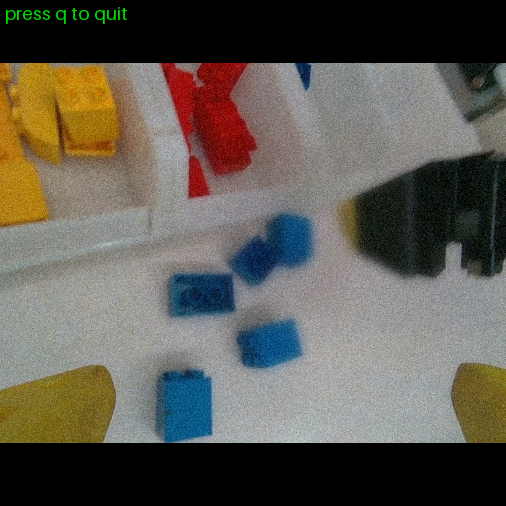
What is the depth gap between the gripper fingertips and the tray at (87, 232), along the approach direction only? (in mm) 130 mm
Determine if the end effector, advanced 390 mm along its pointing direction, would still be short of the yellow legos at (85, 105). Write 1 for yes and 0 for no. 0
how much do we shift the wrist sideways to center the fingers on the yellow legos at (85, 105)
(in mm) 123 mm left
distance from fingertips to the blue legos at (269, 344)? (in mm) 179 mm
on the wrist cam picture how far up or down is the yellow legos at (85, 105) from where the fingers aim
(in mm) 66 mm up
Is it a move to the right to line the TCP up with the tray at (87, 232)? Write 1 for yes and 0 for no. 0
